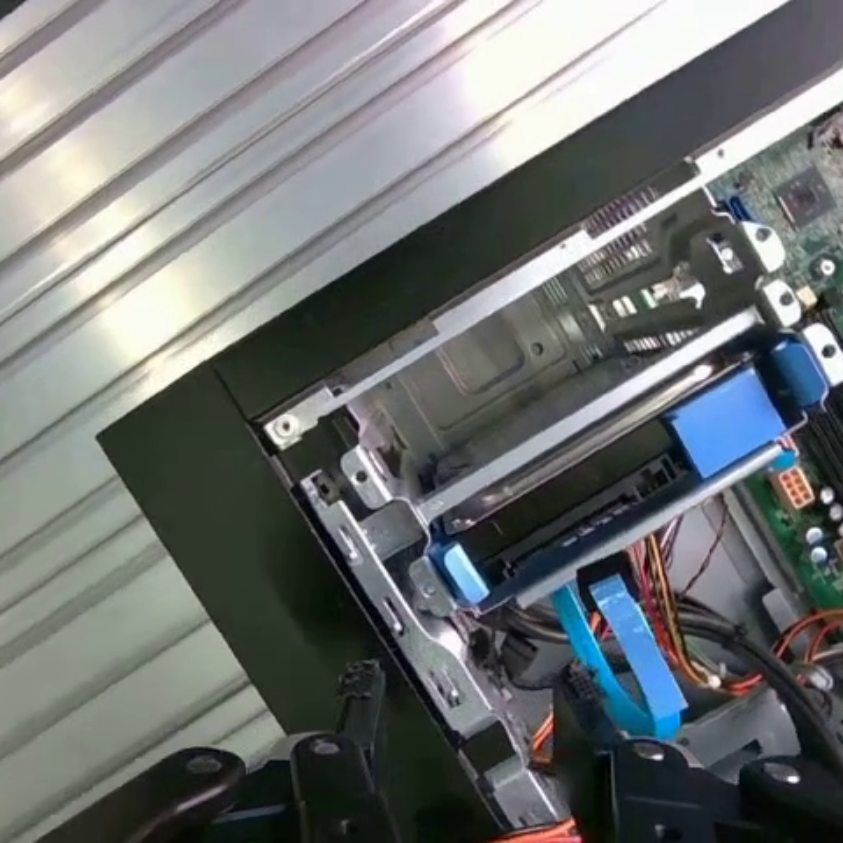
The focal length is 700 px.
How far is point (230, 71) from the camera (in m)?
0.337
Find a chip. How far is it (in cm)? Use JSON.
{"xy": [806, 197], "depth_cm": 31.9}
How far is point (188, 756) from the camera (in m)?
0.102
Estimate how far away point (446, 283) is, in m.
0.169
